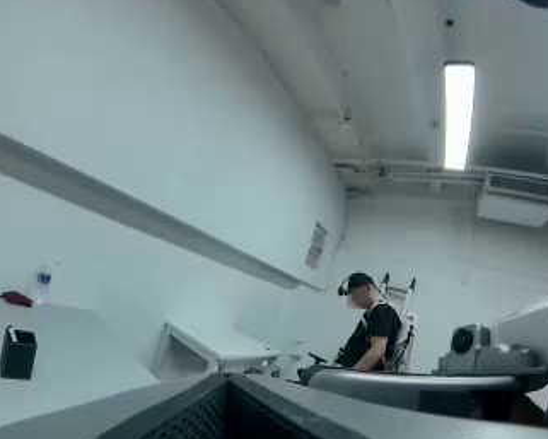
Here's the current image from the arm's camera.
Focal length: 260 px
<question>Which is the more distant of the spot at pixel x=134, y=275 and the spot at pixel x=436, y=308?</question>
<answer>the spot at pixel x=436, y=308</answer>
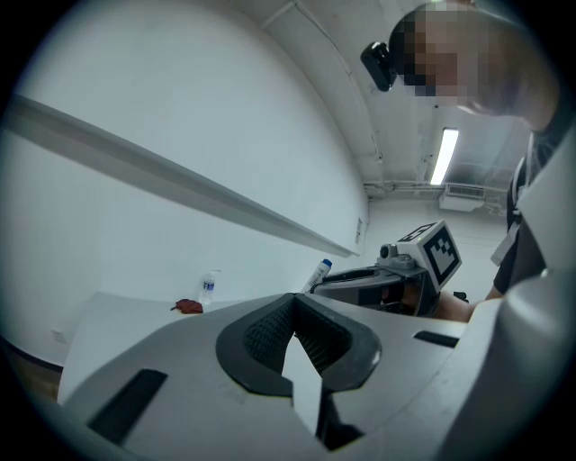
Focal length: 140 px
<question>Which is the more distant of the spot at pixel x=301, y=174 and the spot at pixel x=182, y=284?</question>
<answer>the spot at pixel x=301, y=174</answer>
